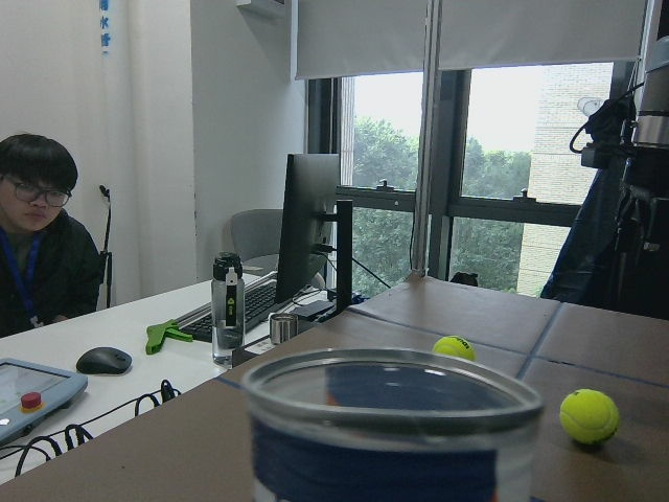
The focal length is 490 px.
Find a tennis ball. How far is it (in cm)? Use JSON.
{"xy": [589, 413], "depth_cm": 59.9}
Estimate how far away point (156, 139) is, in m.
2.348
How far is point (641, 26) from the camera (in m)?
2.031
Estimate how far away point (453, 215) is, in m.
2.794
